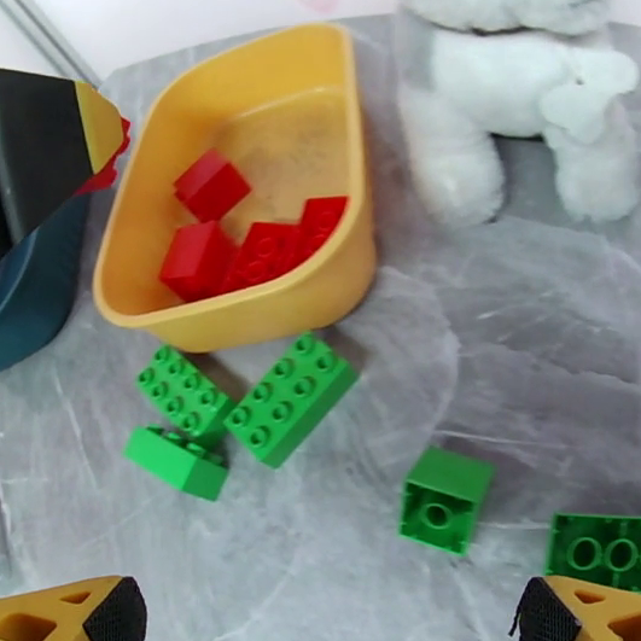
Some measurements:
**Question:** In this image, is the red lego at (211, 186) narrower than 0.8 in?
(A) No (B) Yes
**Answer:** A

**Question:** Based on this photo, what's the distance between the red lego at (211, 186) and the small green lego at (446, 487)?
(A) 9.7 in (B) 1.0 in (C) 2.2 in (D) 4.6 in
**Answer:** A

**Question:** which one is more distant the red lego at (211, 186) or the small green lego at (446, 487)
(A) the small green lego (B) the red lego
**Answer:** B

